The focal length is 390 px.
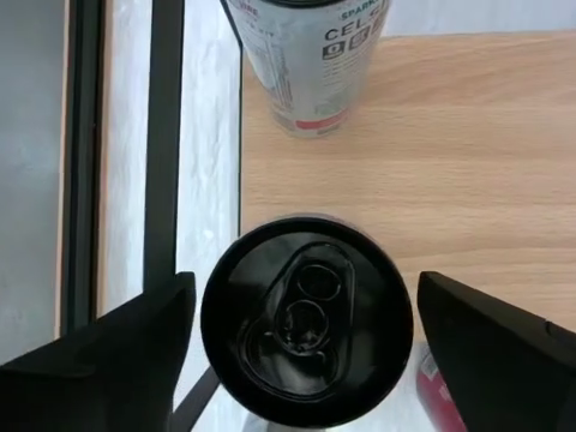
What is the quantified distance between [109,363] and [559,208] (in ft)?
0.853

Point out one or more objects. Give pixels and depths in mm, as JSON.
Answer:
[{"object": "black-topped can", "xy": [307, 323], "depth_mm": 98}]

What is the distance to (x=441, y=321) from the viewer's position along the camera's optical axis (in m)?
0.094

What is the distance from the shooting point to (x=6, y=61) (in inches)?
12.27

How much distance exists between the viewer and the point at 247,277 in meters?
0.100

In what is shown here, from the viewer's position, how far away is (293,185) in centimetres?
24.9

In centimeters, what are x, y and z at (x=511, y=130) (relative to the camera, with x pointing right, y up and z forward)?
(13.5, 5.2, 24.1)

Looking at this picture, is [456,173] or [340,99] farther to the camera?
[456,173]

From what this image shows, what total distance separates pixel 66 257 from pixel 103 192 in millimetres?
58

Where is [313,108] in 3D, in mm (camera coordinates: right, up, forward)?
(11, 49, 178)

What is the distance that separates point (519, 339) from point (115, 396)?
70 mm

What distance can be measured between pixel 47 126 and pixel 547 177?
360mm

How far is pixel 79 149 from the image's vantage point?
0.967 ft

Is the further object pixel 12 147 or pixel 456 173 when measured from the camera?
pixel 12 147

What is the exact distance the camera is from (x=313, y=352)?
0.098m

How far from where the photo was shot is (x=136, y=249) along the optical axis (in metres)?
0.301

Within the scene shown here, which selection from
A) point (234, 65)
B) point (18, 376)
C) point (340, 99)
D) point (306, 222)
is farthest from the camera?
point (234, 65)

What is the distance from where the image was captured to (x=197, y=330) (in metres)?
0.292
